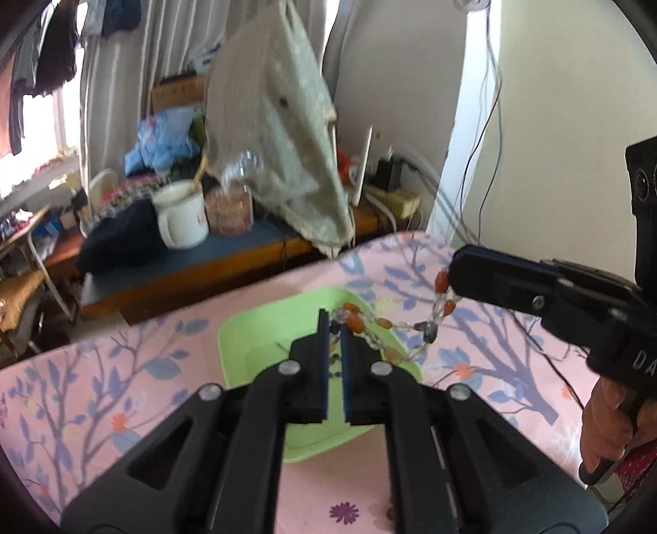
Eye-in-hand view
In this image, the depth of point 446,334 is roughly 31.7cm.
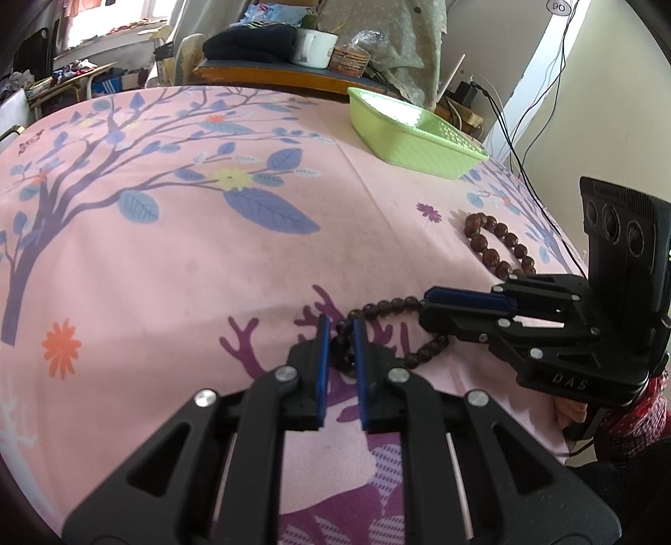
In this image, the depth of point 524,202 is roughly 38.4cm.
